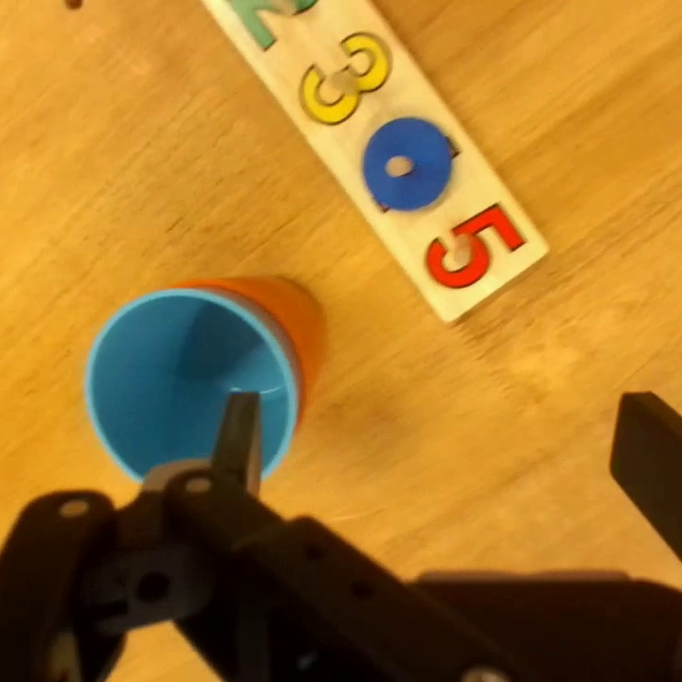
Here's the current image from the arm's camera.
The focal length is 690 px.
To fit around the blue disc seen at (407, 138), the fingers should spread 37 mm.
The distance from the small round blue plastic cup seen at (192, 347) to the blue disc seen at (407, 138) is 139 mm.
